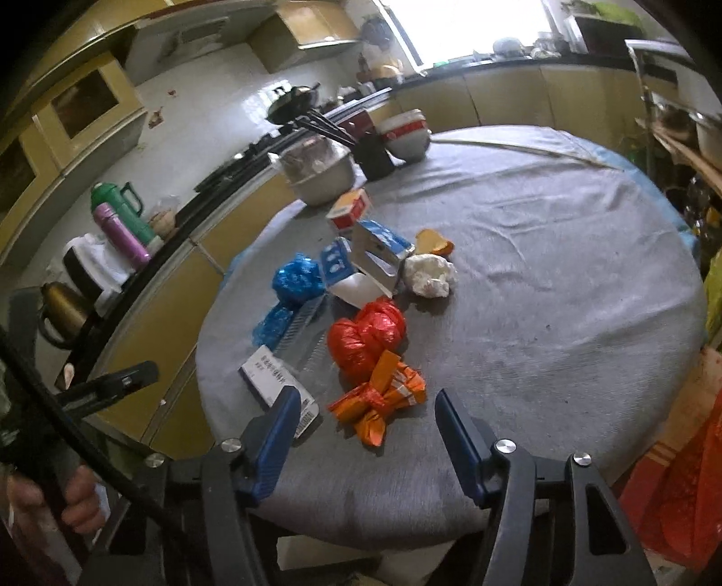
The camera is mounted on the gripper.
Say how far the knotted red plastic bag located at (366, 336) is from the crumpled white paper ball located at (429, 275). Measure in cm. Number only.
8.7
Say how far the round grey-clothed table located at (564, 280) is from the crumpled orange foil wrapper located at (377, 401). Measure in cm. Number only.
20.2
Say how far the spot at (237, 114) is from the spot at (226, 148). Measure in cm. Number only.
23.3
